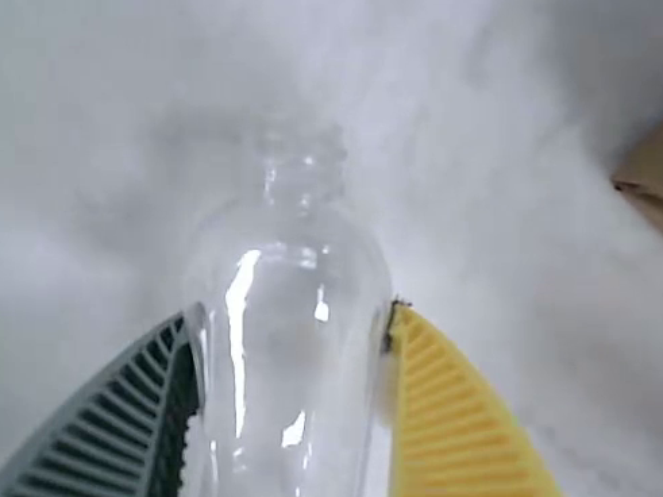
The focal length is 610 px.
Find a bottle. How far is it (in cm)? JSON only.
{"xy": [272, 347], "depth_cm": 12.3}
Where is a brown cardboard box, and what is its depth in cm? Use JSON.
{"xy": [662, 174], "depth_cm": 11.2}
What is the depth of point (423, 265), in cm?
12.8
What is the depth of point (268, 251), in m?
0.12
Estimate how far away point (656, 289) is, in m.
0.13
